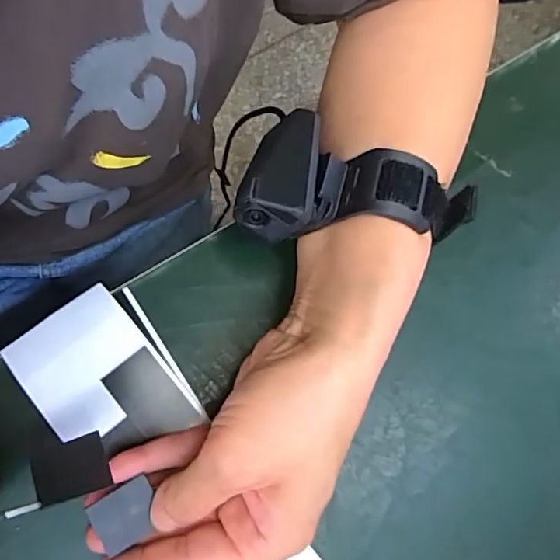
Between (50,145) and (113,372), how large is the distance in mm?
126

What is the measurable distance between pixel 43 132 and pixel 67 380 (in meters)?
0.130

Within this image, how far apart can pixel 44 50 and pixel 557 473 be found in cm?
32.4

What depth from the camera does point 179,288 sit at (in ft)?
0.904

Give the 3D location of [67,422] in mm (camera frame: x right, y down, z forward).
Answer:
(-110, 74, 237)

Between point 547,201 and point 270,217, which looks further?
point 547,201

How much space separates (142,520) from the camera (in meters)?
0.218

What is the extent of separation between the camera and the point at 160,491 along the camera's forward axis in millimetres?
211

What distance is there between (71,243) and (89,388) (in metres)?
0.196

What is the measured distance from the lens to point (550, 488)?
0.284m

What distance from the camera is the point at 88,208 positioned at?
36.9 cm

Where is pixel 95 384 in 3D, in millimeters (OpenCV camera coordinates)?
(-98, 56, 246)

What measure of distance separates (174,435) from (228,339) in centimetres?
6.3

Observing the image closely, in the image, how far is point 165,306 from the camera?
27.0cm

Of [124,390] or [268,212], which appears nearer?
[268,212]

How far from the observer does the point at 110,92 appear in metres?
0.235

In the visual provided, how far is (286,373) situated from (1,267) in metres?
0.311

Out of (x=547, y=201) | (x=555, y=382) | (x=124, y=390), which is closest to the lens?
(x=124, y=390)

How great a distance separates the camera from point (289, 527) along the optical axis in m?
0.196

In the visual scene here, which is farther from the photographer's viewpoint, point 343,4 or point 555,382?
point 555,382

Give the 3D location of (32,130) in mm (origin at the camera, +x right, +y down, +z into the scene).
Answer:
(-127, -76, 236)

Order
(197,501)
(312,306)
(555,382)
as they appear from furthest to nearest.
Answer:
(555,382), (312,306), (197,501)

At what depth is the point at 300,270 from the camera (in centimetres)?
24.9
